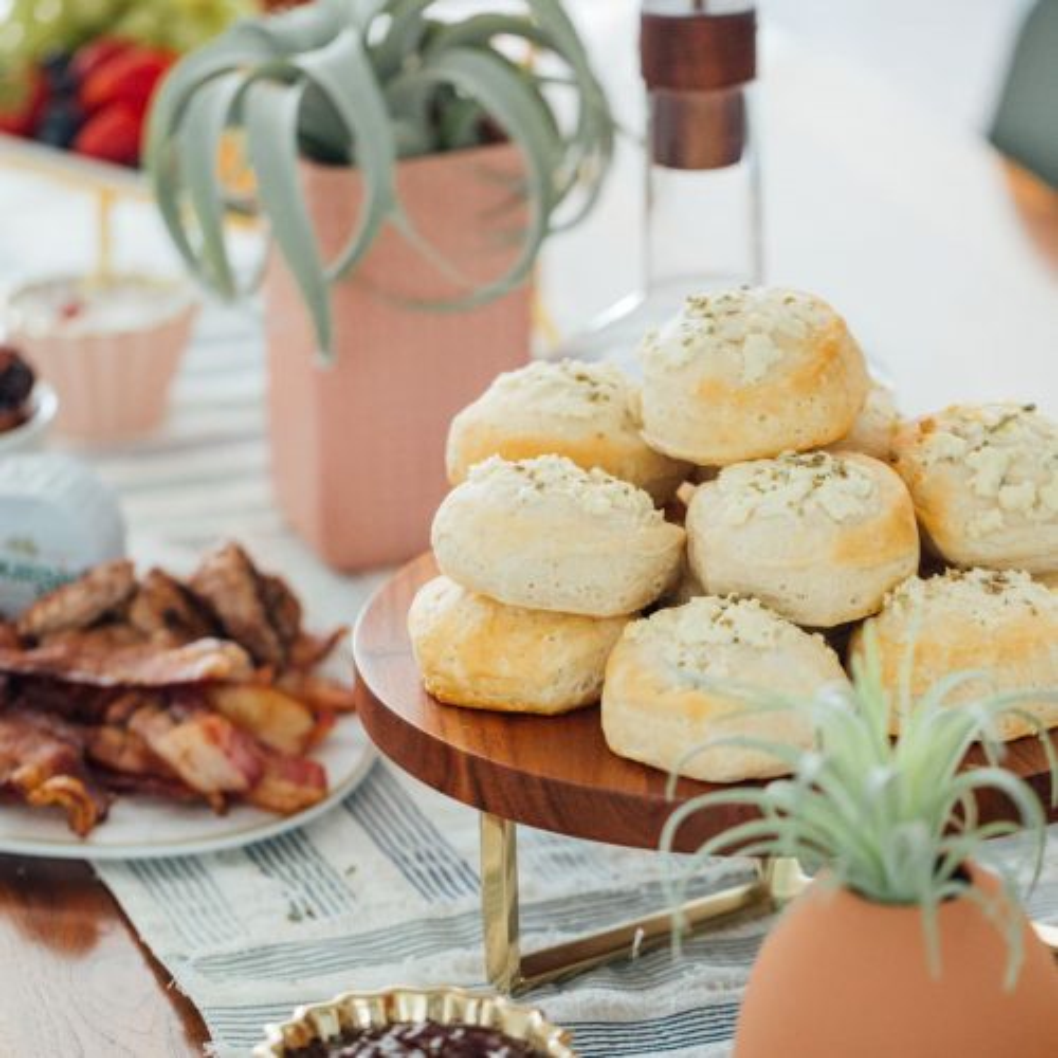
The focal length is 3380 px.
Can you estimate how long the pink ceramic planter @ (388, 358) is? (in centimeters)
Around 15.8 centimeters, longest side.
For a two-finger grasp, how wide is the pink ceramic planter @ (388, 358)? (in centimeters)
roughly 8.3 centimeters
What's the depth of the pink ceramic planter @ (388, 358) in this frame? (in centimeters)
125.3 centimeters.
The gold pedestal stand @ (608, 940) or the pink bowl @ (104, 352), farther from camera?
I think the pink bowl.
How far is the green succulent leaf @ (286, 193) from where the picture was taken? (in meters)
It's about 1.186 meters away.
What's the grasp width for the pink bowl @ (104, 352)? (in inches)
Just about 2.8 inches.
